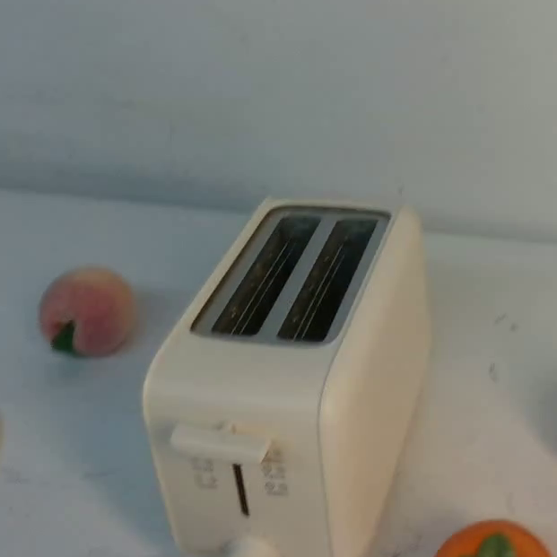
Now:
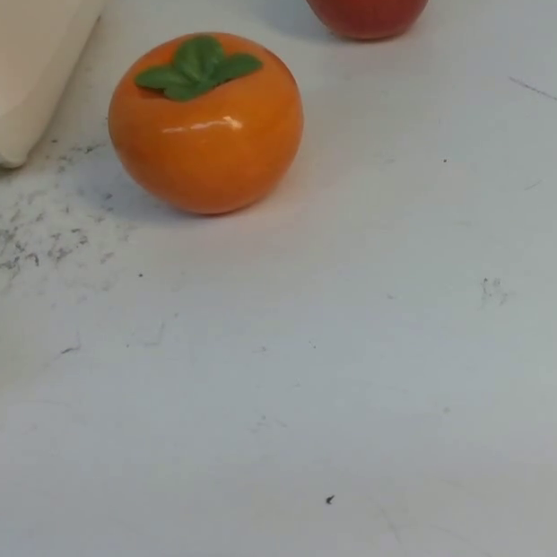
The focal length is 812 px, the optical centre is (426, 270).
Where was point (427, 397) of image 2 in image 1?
out of view
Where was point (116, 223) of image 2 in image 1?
out of view
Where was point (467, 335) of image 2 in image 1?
out of view
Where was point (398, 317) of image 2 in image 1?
out of view
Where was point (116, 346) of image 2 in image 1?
out of view
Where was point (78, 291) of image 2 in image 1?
out of view
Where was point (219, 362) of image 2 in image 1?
out of view
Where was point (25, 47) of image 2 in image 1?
[372, 497]
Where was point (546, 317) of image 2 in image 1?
out of view
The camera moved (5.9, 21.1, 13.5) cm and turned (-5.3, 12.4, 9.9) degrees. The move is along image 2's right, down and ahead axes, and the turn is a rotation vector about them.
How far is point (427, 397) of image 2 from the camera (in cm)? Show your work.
Match in image 1: out of view, so can't triangulate
Estimated depth ~ 27.7 cm
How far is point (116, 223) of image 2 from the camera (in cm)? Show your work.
Match in image 1: out of view, so can't triangulate
Estimated depth ~ 36.3 cm
